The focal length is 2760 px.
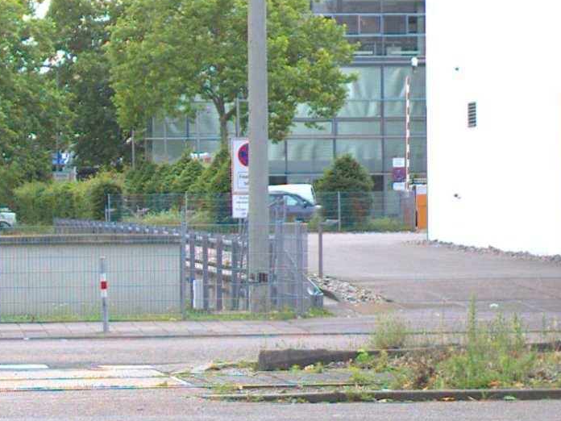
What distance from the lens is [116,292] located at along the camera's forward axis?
4255 cm

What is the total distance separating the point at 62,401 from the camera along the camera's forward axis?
21961 mm

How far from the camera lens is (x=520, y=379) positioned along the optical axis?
73.7 feet

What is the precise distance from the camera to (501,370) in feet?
74.6

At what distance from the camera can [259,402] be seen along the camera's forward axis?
21605 millimetres

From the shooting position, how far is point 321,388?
23798 millimetres

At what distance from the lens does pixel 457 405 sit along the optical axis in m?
21.2

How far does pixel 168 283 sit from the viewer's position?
4270 cm

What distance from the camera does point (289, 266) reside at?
127 feet
